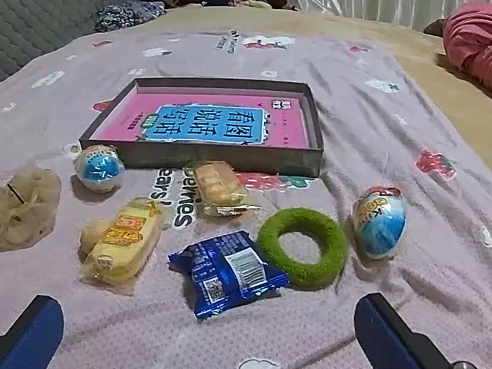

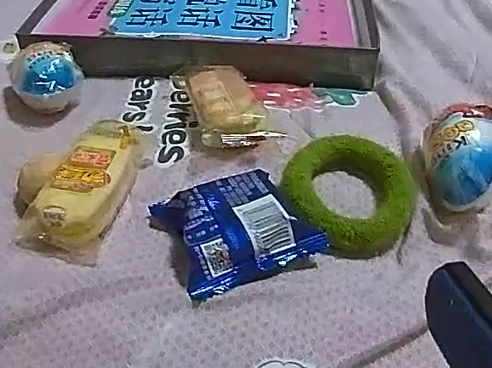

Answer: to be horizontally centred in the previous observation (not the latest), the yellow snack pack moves right.
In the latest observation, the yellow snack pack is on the left.
